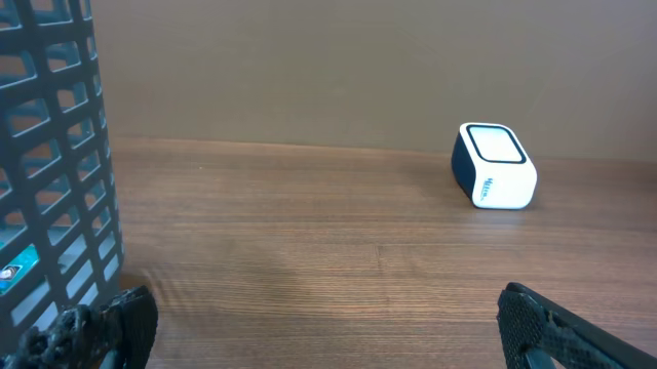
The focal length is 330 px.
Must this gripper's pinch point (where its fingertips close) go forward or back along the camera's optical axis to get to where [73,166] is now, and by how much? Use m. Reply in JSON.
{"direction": "forward", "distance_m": 0.105}

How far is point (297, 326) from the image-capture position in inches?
11.42

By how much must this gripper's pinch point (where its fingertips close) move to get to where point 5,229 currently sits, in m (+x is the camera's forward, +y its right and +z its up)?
(0.058, -0.149, 0.013)

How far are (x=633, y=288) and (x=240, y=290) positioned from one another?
1.363 ft

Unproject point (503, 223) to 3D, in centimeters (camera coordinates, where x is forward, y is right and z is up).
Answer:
(44.9, 23.5, -5.3)

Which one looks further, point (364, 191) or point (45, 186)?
point (364, 191)

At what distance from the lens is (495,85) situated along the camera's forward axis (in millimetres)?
586

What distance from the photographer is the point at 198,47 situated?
546 mm

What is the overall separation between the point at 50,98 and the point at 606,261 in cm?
54.1

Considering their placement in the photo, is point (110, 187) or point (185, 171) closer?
point (110, 187)

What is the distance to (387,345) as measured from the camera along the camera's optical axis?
10.97 inches

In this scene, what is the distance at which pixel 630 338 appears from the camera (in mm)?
300

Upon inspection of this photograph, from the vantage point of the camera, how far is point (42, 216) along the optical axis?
17.5 cm

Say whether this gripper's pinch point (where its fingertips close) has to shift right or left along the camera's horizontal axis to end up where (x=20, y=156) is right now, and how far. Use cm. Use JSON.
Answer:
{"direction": "left", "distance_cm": 14.5}

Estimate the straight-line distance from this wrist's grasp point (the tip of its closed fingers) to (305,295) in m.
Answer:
0.238

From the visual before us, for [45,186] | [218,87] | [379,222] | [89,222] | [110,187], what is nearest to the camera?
[45,186]

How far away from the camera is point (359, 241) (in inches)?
15.63

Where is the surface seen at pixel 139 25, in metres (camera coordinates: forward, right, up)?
(0.526, -0.304, 0.255)

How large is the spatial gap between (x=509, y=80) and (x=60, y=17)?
2.036ft

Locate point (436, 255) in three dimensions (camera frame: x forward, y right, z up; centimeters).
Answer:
(38.3, 12.3, -8.2)

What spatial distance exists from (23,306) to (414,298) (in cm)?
29.1

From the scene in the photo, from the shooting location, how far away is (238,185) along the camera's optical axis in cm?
49.3

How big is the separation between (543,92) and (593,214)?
0.237 metres

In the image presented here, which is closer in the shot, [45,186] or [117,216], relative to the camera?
[45,186]

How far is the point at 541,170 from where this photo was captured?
60.4 cm

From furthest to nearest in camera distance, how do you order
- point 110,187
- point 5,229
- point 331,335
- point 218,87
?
point 218,87, point 331,335, point 110,187, point 5,229

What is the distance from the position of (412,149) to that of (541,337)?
1.939 feet
